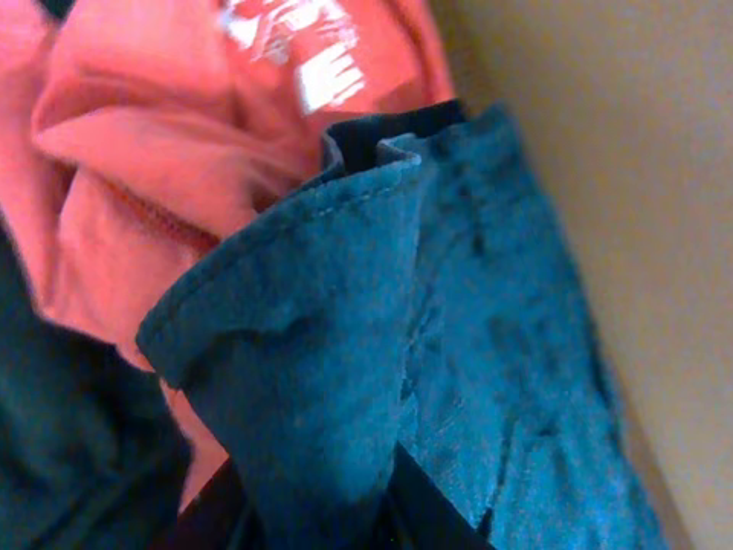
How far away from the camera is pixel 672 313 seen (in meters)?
0.331

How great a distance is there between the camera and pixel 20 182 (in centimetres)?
11.6

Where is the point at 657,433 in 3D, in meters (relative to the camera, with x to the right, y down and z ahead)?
(0.204, 0.112, 0.368)

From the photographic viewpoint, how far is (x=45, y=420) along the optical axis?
4.95 inches

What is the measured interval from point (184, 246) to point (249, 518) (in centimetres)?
6.9

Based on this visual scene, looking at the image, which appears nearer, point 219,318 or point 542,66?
point 219,318

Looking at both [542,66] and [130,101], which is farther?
[542,66]

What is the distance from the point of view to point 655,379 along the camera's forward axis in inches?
13.98

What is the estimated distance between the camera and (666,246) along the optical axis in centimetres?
31.9

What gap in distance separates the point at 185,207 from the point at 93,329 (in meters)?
0.040

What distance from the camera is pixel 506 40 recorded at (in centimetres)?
33.2

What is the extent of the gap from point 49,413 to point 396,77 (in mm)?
169

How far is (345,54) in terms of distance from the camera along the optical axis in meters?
0.181

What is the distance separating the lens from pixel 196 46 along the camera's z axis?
142 millimetres

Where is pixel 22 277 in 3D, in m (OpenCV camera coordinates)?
(-0.095, 0.001, 0.127)

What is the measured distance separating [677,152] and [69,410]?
0.325m

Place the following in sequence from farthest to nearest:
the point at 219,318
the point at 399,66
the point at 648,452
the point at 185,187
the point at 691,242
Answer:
the point at 648,452
the point at 691,242
the point at 399,66
the point at 185,187
the point at 219,318

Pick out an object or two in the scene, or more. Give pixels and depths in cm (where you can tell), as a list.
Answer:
- navy shorts [324, 336]
- red white-printed T-shirt [141, 167]: 11.4 cm
